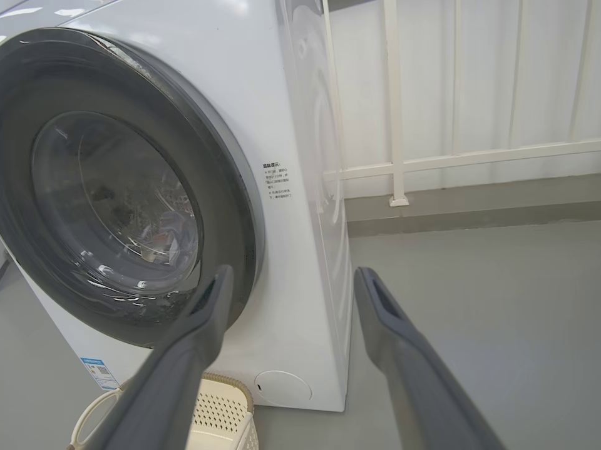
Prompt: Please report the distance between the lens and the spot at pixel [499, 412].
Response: around 52.2 centimeters

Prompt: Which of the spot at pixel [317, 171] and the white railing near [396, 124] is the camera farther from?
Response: the white railing near [396, 124]

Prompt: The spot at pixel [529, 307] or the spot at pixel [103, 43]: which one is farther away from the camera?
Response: the spot at pixel [529, 307]

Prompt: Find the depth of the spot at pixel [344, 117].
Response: around 111.9 centimeters

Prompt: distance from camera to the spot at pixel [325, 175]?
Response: around 50.8 centimeters

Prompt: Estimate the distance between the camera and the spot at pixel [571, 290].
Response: around 75.8 centimeters

